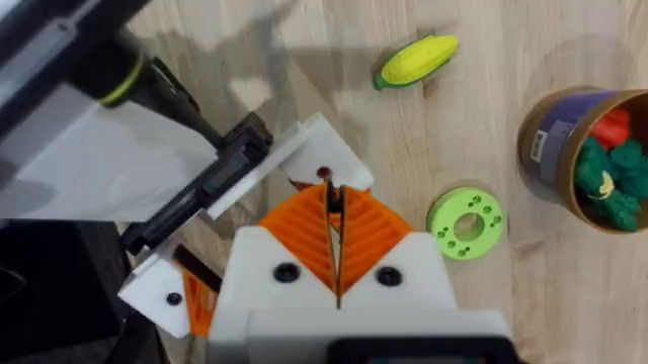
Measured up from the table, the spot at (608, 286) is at 0.0cm.
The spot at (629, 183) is 7.8cm above the table.
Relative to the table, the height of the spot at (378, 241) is 28.2cm.
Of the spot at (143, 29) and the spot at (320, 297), the spot at (320, 297) is higher.
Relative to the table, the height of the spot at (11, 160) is 27.6cm.
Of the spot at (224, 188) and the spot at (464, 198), the spot at (224, 188) is higher.
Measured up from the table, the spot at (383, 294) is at 30.8cm.
